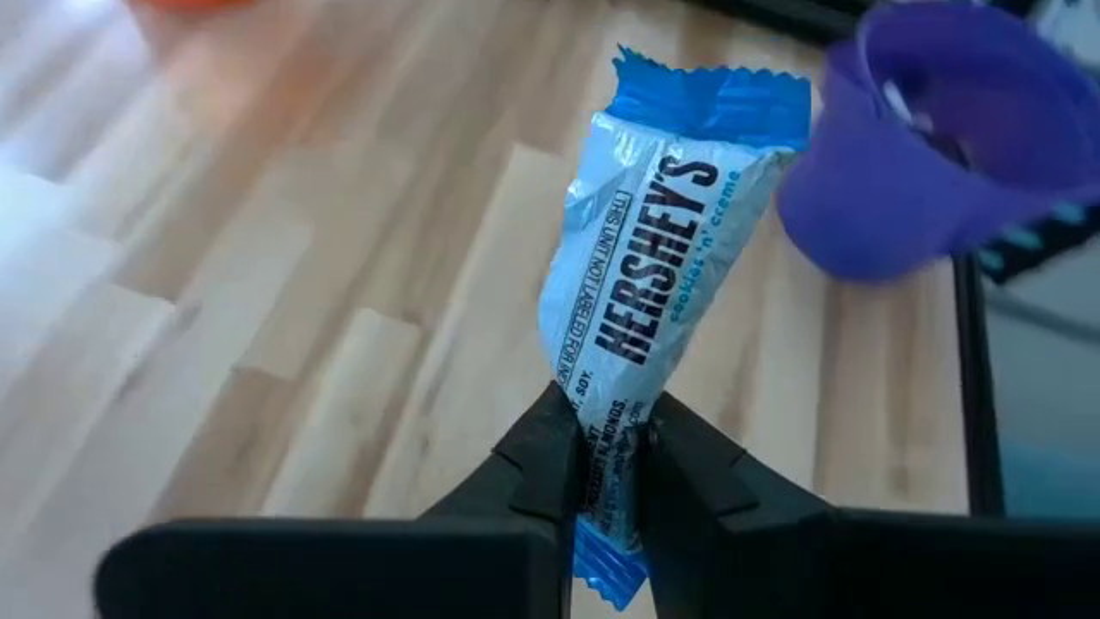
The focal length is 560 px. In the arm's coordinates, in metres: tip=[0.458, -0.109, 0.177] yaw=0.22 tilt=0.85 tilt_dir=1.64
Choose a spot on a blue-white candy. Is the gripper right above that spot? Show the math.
Blue-white candy: at (652, 277)
Spot straight below the gripper: (605, 411)
Offset right in the picture ≈ -0.001 m
Offset up in the picture ≈ 0.008 m
Picture right, in the arm's axes = (cos(yaw), sin(yaw)) = (cos(0.22), sin(0.22)) = (0.976, 0.218)
Picture up, in the arm's axes = (-sin(yaw), cos(yaw)) = (-0.218, 0.976)
Move = offset right · picture right + offset up · picture up = -0.001 · (0.976, 0.218) + 0.008 · (-0.218, 0.976) = (-0.003, 0.008) m
Goal = tip + move = (0.458, -0.109) + (-0.003, 0.008) = (0.455, -0.101) m
Length of the move = √((-0.003)² + 0.008²) = 0.009 m
Lined up (within 0.02 m)? 0.009 < 0.02, so yes
